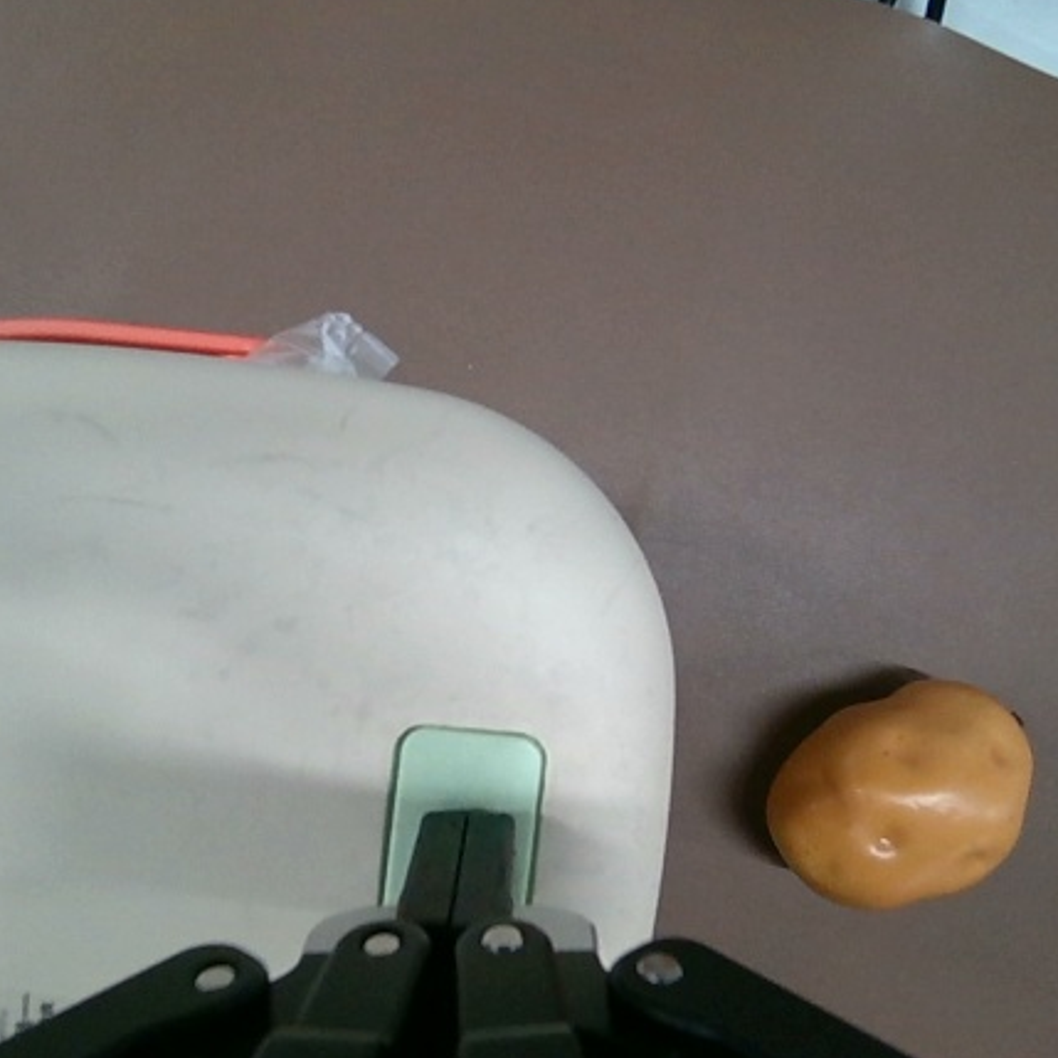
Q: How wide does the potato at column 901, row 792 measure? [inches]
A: 3.5 in
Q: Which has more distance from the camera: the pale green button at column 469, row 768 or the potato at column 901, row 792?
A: the potato
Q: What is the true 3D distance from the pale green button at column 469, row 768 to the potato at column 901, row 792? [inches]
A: 7.6 in
